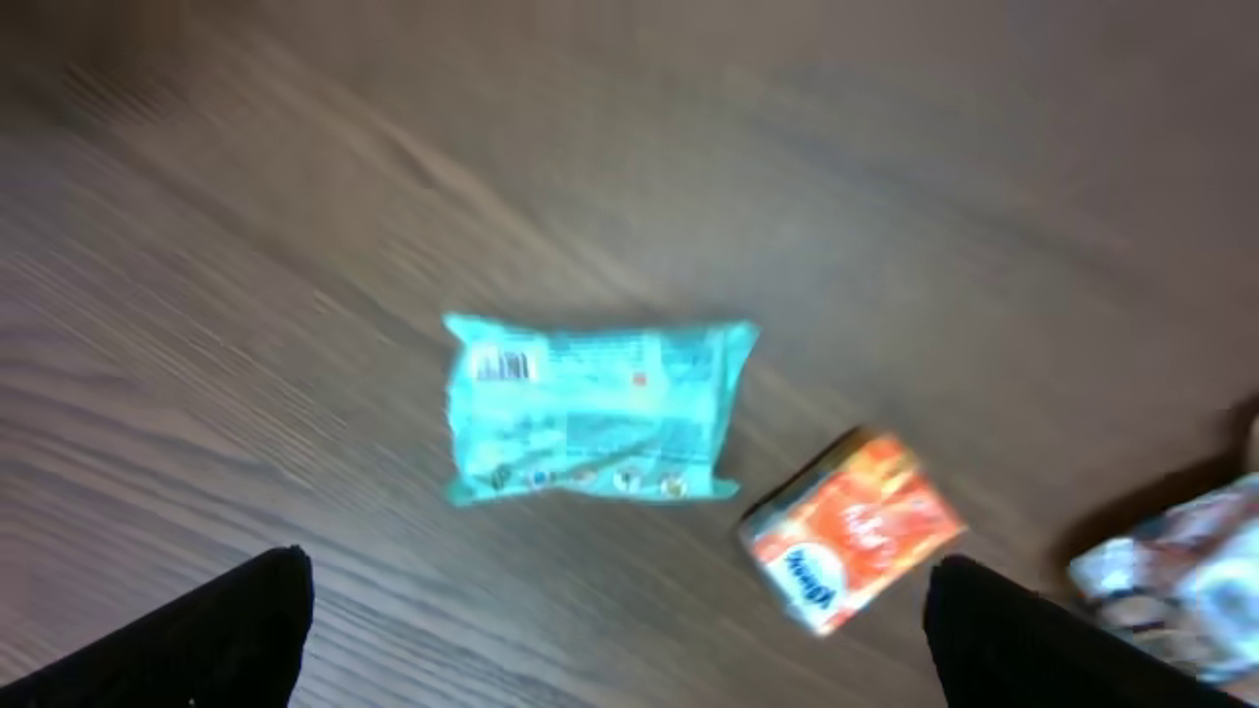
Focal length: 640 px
- If this image were projected onto a thin translucent screen, which side of the orange tissue pack located at column 854, row 522 would the teal packet located at column 587, row 413 seem to be on, right or left, to someone standing beside the projector?
- Left
- On a mirror-reversed display of this view, which side of the orange tissue pack located at column 854, row 522 would the teal packet located at column 587, row 413 show up on, left or right?
- Right
